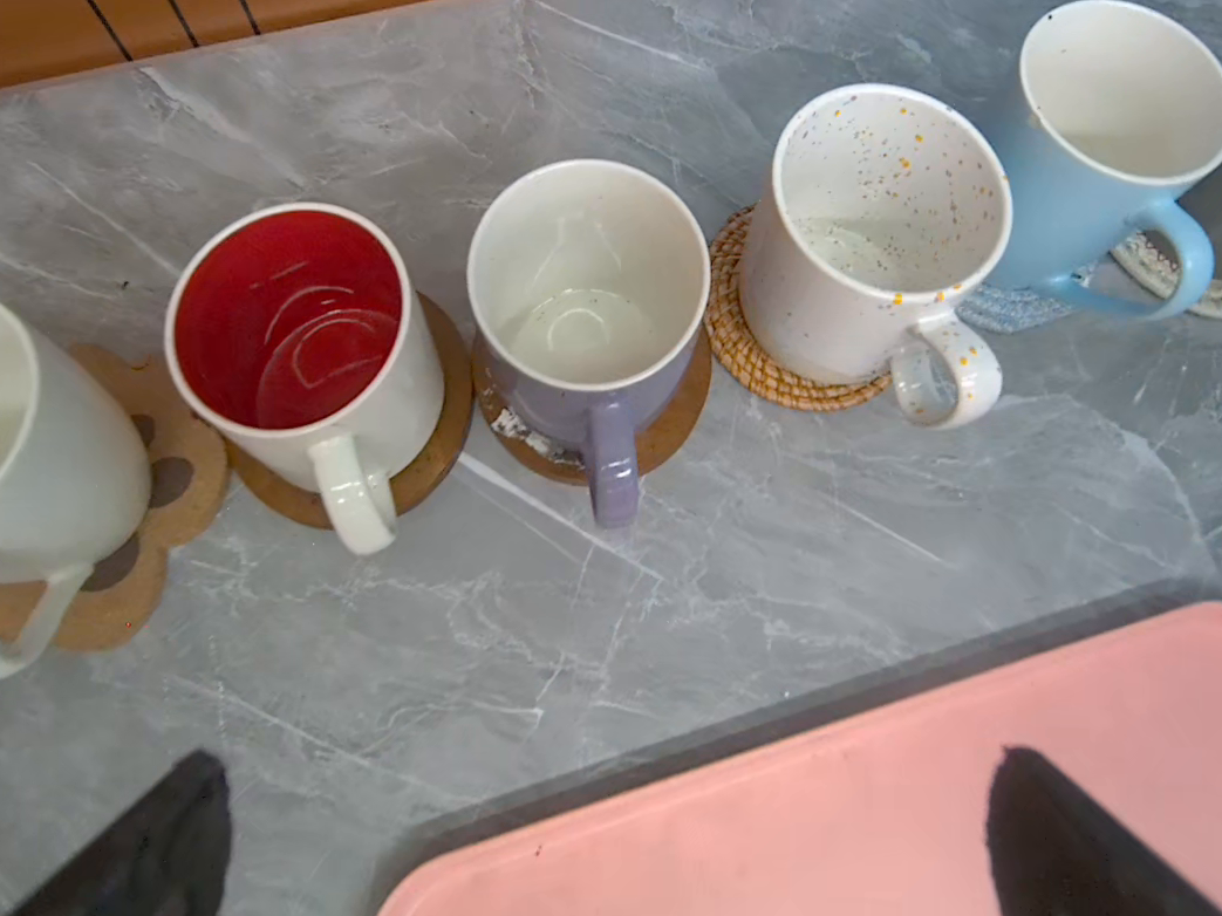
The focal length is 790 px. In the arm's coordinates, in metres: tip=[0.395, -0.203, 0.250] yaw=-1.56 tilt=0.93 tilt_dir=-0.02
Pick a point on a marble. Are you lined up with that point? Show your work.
Marble: pixel (854, 537)
Where the gripper would land if lowered vertically: (579, 780)
Gap right in the image ≈ 0.120 m
Gap up in the image ≈ 0.087 m
Image right, in the arm's axes = (cos(yaw), sin(yaw)) = (cos(-1.56), sin(-1.56)) = (0.011, -1.000)
Image up, in the arm's axes = (-sin(yaw), cos(yaw)) = (1.000, 0.011)
Move = gap right * image right + gap up * image up = 0.120 * (0.011, -1.000) + 0.087 * (1.000, 0.011) = (0.088, -0.119) m
New position = tip + move = (0.395, -0.203) + (0.088, -0.119) = (0.483, -0.322) m
Distance to move = sqrt(0.088^2 + (-0.119)^2) = 0.148 m
Lined up (within 0.02 m)? 0.148 >= 0.02, so no
